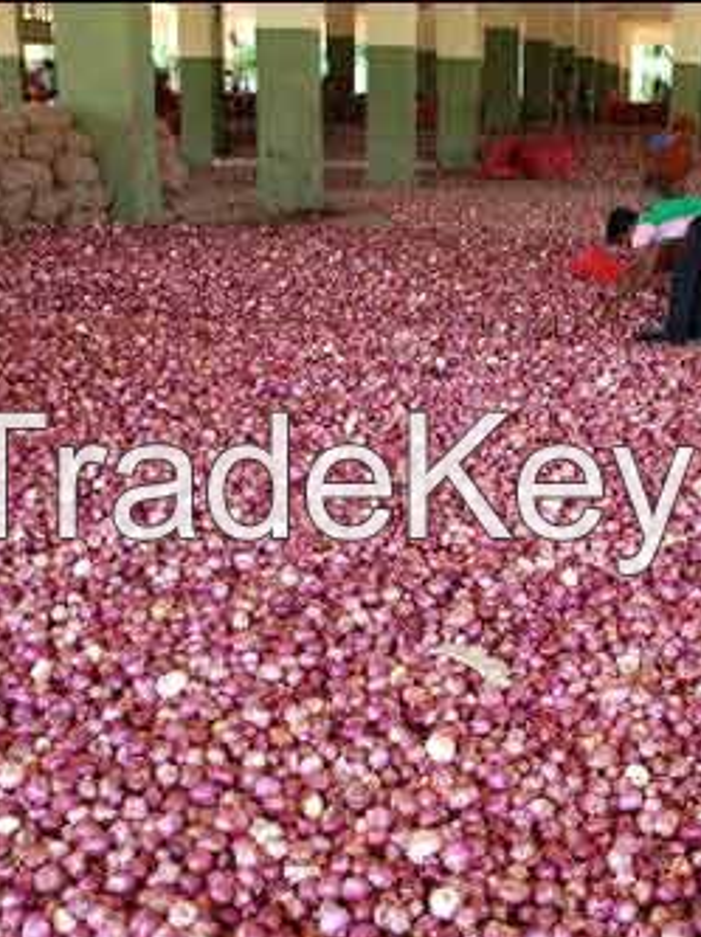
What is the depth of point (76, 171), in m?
9.99
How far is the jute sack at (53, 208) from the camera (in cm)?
964.8
